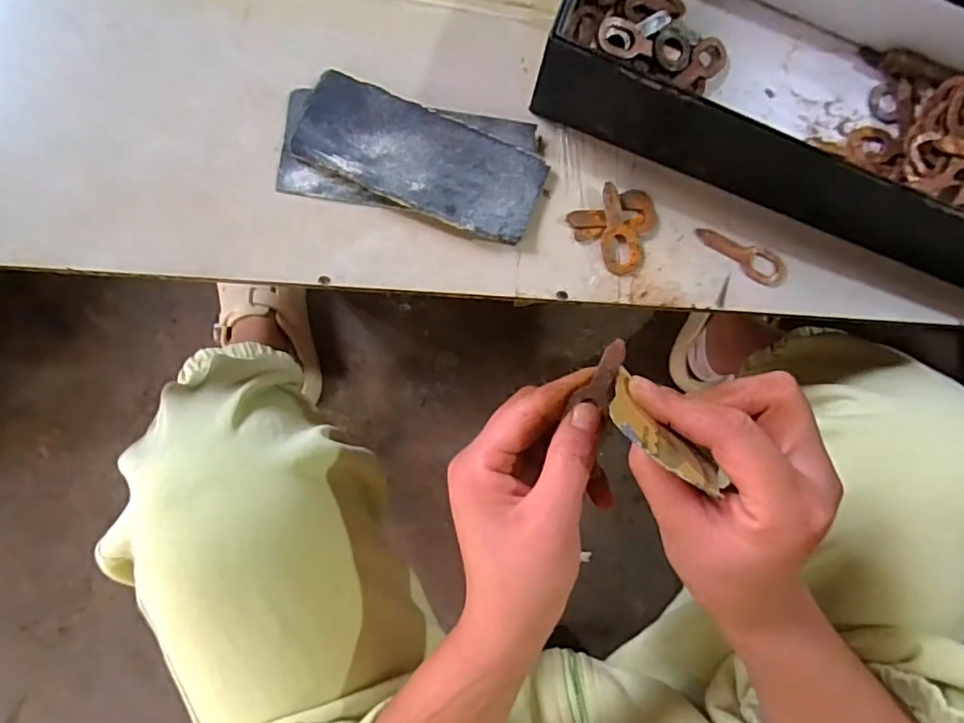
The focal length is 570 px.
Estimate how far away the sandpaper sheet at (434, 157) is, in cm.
31.9
